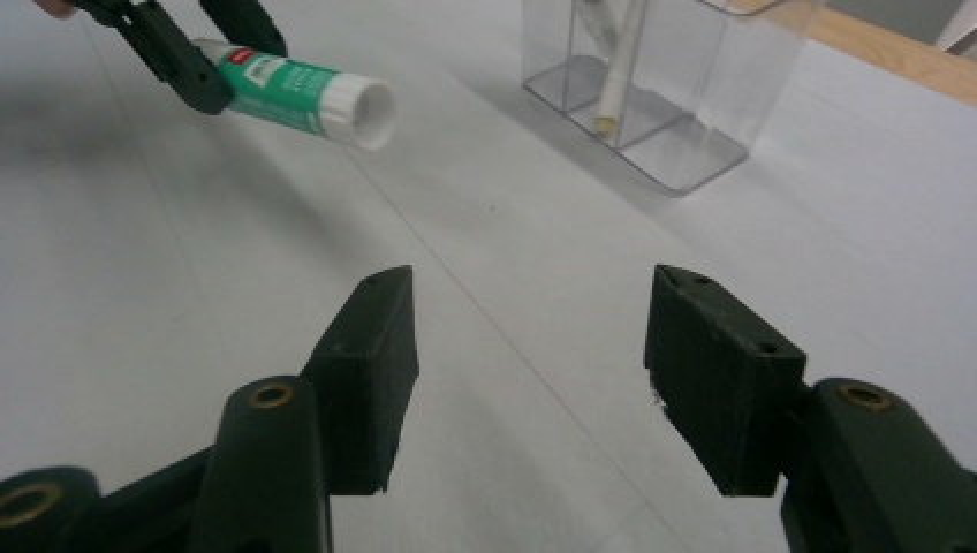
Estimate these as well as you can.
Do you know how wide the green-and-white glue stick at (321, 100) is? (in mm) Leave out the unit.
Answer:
22
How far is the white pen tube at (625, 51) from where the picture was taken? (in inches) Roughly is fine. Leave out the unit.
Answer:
9
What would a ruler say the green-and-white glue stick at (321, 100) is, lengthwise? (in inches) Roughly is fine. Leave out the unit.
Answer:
3
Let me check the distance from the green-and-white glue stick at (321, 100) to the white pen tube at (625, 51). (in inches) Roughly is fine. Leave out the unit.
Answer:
5
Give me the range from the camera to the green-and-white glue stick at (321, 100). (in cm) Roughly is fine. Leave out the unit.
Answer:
17
